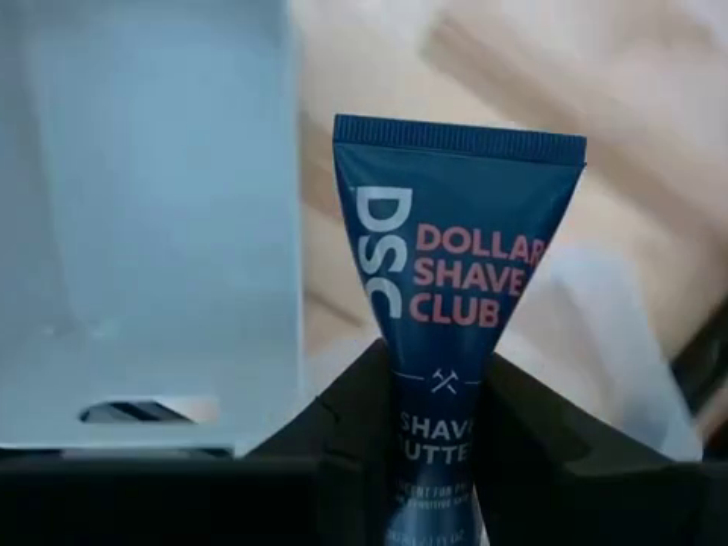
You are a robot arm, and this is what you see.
**Question:** Check if the dark navy tube seen at (457, 260) is closer to camera than point (702, 425).
a) Yes
b) No
**Answer:** a

**Question:** Estimate how far the dark navy tube seen at (457, 260) lies from point (275, 410) in the physical scene.
a) 6.2 inches
b) 11.0 inches
**Answer:** a

**Question:** Need to know the nearer one: point (722, 229) or point (275, 410).
a) point (275, 410)
b) point (722, 229)
**Answer:** a

**Question:** which of point (681, 205) and point (499, 290) does the camera see from farther away
a) point (681, 205)
b) point (499, 290)
**Answer:** a

**Question:** What's the camera depth reading for point (122, 360)?
a) 6.1 inches
b) 17.5 inches
c) 10.3 inches
d) 29.6 inches
**Answer:** c

**Question:** Estimate how far from the lens point (163, 203) is.
a) 18.2 inches
b) 9.9 inches
c) 33.5 inches
**Answer:** b

**Question:** Compute the norm of the vector from point (122, 360) to point (499, 290).
a) 37.5 inches
b) 15.0 inches
c) 23.7 inches
d) 9.4 inches
**Answer:** d

**Question:** Point (722, 229) and point (702, 425): distance?
a) 4.3 inches
b) 2.0 inches
**Answer:** a

